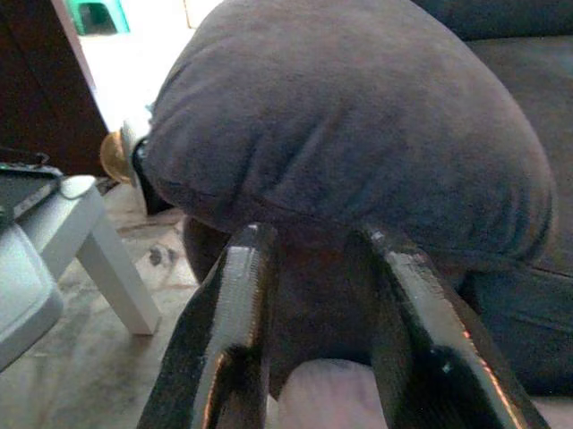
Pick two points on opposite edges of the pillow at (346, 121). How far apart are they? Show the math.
Actual size ≈ 21.3 cm
Opposite edges: (157, 98), (540, 146)
Size in the image = √((540 − 157)² + (146 − 98)²) = 386 px
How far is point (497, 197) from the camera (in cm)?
18.0
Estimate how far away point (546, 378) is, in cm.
31.0
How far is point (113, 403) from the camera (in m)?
0.604
